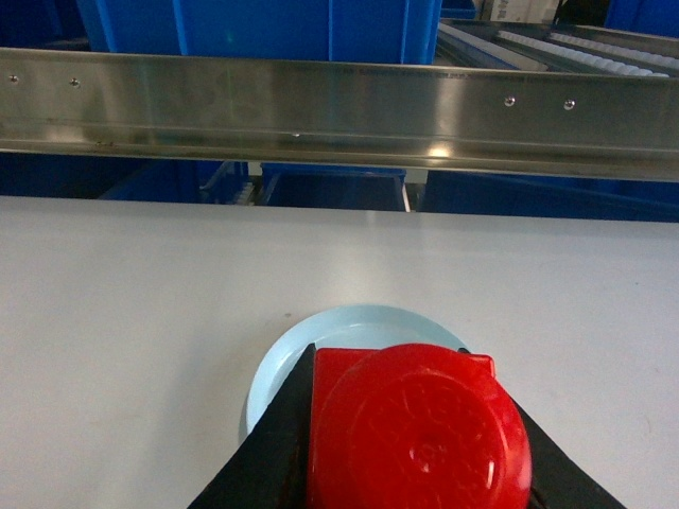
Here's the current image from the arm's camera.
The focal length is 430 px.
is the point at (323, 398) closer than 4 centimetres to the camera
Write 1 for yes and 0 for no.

0

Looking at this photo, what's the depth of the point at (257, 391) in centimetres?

31.2 centimetres

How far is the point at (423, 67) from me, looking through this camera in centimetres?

38.2 centimetres

